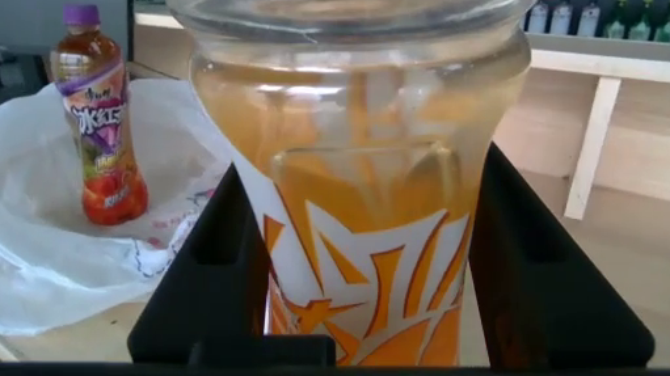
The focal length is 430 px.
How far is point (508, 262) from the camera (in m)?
0.081
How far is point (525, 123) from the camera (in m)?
0.544
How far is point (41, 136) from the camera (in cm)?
44.2
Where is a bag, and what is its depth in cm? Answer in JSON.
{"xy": [34, 241], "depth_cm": 35.2}
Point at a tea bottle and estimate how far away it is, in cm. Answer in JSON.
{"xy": [98, 130], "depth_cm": 40.9}
